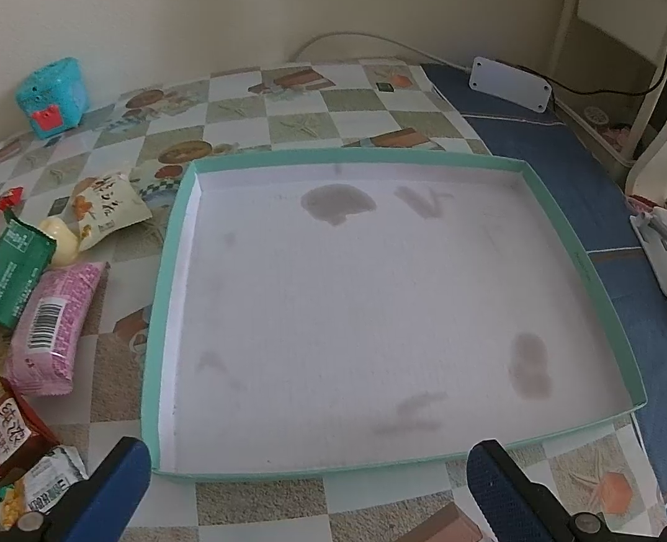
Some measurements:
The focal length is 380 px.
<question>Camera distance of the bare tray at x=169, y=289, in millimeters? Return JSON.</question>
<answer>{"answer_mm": 213}</answer>
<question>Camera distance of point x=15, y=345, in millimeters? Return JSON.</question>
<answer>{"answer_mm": 167}</answer>
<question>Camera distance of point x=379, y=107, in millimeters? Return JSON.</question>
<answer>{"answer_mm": 412}</answer>
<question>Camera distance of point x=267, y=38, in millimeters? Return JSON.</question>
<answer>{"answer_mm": 460}</answer>
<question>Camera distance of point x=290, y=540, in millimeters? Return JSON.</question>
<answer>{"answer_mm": 151}</answer>
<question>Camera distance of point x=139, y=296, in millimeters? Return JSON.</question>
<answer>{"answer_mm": 238}</answer>
